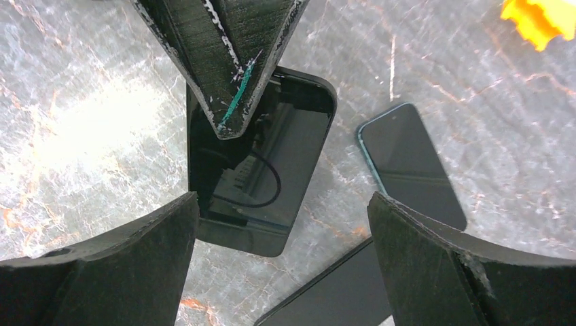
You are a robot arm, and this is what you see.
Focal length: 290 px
**Question:** Does the black phone near <341, 300> lie left or right of the jaws?
**Answer:** right

**Question:** What's the distance from the claw tips to the yellow-orange block near <543, 17>? (Unit: centimetres)
**Answer:** 37.1 centimeters

